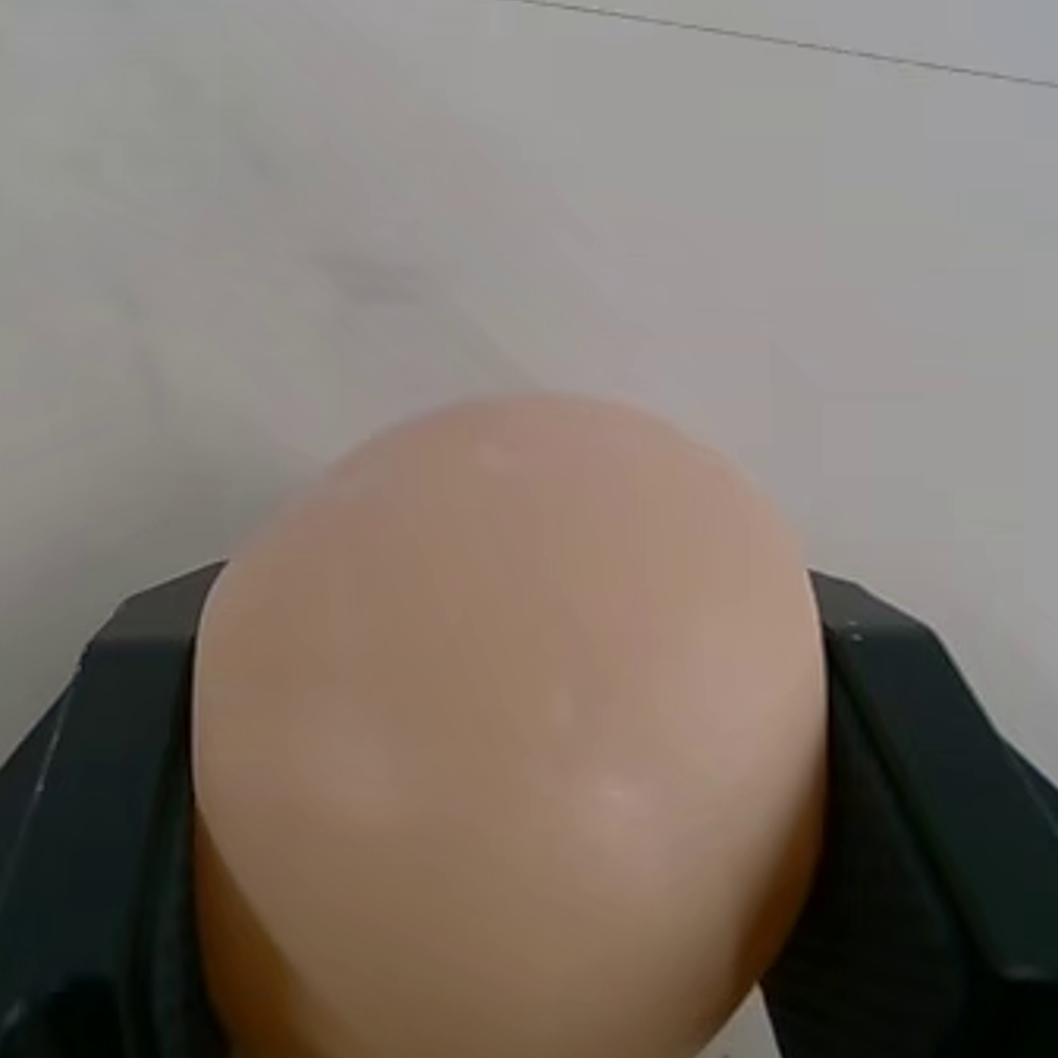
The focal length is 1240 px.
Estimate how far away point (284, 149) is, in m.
0.167
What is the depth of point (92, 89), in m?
0.171
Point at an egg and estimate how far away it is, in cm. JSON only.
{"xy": [507, 695], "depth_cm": 6.3}
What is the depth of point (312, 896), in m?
0.064
